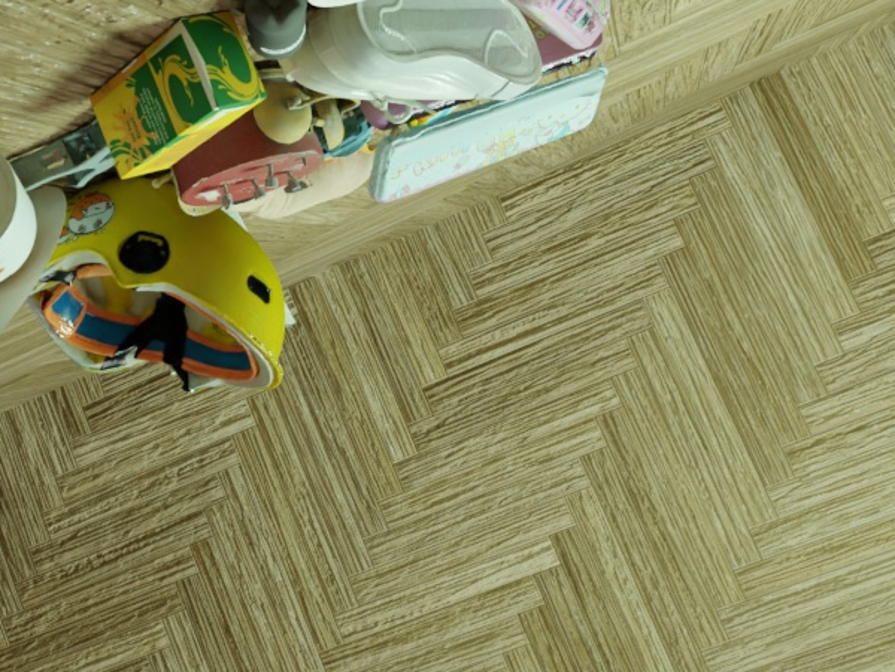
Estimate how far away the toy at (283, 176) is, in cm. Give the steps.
Edge pixels: (172, 173), (367, 180)
True span: about 18.4 cm
Span in pixels = sqrt((367 - 172)^2 + (180 - 173)^2) = 195 px
Focal length: about 1370 px
Depth = focal length * true span / span in pixels = 1370 * 18.4 / 195 = 129.3 cm
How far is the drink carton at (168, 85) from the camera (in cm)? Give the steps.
Edge pixels: (104, 139), (247, 37)
True span: about 11.0 cm
Span in pixels = sqrt((247 - 104)^2 + (139 - 37)^2) = 176 px
Depth = focal length * true span / span in pixels = 1370 * 11.0 / 176 = 85.6 cm
